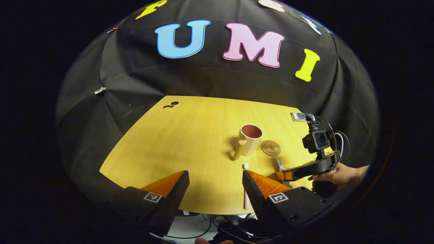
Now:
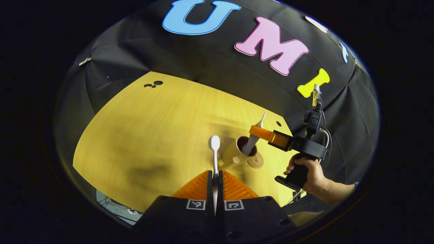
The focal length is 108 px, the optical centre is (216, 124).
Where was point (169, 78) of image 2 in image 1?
[183, 98]
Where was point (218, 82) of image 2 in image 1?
[224, 91]
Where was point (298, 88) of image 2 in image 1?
[296, 74]
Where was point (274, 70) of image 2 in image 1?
[266, 66]
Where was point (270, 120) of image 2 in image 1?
[283, 113]
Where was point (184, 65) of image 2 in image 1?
[191, 84]
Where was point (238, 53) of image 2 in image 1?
[229, 61]
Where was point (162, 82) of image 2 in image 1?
[178, 102]
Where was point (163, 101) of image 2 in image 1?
[182, 116]
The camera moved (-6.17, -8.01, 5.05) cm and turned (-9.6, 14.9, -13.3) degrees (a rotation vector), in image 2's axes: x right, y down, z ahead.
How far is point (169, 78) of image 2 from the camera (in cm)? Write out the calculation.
In image 1: (183, 98)
Lens distortion: too large to triangulate
Depth by eye ≈ 55.4 cm
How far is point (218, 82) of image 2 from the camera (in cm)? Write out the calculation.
In image 1: (224, 91)
Lens distortion: too large to triangulate
Depth by eye ≈ 59.9 cm
